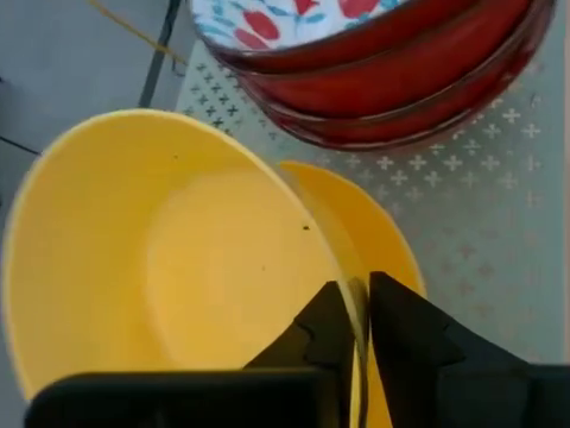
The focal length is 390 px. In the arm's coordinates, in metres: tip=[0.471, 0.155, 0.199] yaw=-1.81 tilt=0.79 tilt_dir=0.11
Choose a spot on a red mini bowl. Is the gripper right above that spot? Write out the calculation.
Red mini bowl: pixel (363, 41)
Spot straight below the gripper: (393, 313)
Error right in the picture ≈ 0.013 m (as if seen from straight overhead; perspective puts the point's pixel left of the landing spot)
Error up in the picture ≈ 0.053 m
Picture right, in the arm's axes = (cos(yaw), sin(yaw)) = (cos(-1.81), sin(-1.81)) = (-0.237, -0.972)
Picture up, in the arm's axes = (-sin(yaw), cos(yaw)) = (0.972, -0.237)
Move = error right * picture right + error up * picture up = 0.013 * (-0.237, -0.972) + 0.053 * (0.972, -0.237) = (0.048, -0.025) m
Goal = tip + move = (0.471, 0.155) + (0.048, -0.025) = (0.519, 0.130) m
Distance to move = sqrt(0.048^2 + (-0.025)^2) = 0.054 m
Lined up (within 0.02 m)? 0.054 >= 0.02, so no
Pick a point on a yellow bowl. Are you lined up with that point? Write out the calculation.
Yellow bowl: pixel (171, 250)
Spot straight below the gripper: (393, 313)
Error right in the picture ≈ -0.084 m
Error up in the picture ≈ 0.025 m
Picture right, in the arm's axes = (cos(yaw), sin(yaw)) = (cos(-1.81), sin(-1.81)) = (-0.237, -0.972)
Picture up, in the arm's axes = (-sin(yaw), cos(yaw)) = (0.972, -0.237)
Move = error right * picture right + error up * picture up = -0.084 * (-0.237, -0.972) + 0.025 * (0.972, -0.237) = (0.044, 0.076) m
Goal = tip + move = (0.471, 0.155) + (0.044, 0.076) = (0.515, 0.231) m
Distance to move = sqrt(0.044^2 + 0.076^2) = 0.088 m
Lined up (within 0.02 m)? 0.088 >= 0.02, so no
